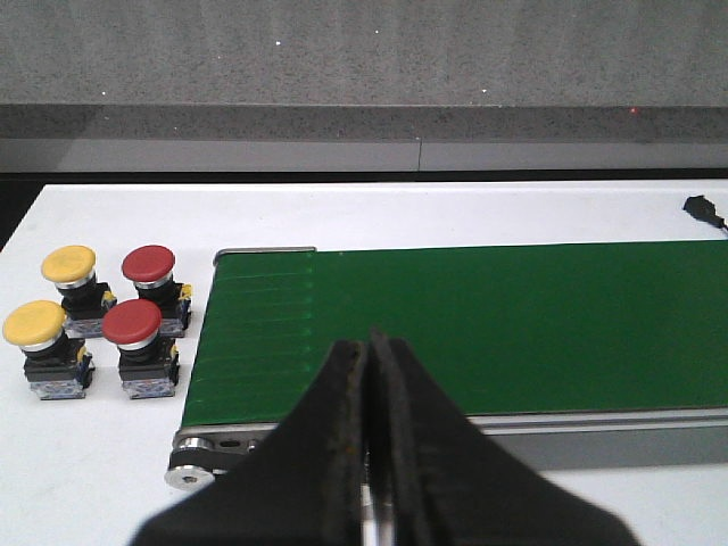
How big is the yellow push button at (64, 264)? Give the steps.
Actual size ≈ 3.6 cm
Edge pixels: (42, 264), (93, 264)
Apparent size = 93 − 42 = 51 px
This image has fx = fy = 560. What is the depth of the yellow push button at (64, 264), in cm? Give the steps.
Depth = focal length × actual size ÷ apparent size = 560 × 3.6 ÷ 51 = 39.5 cm
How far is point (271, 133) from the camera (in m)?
0.588
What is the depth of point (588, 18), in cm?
74.1
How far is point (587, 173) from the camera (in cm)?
63.6
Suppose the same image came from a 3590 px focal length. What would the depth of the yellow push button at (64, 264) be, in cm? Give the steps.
Depth = focal length × actual size ÷ apparent size = 3590 × 3.6 ÷ 51 = 253.4 cm
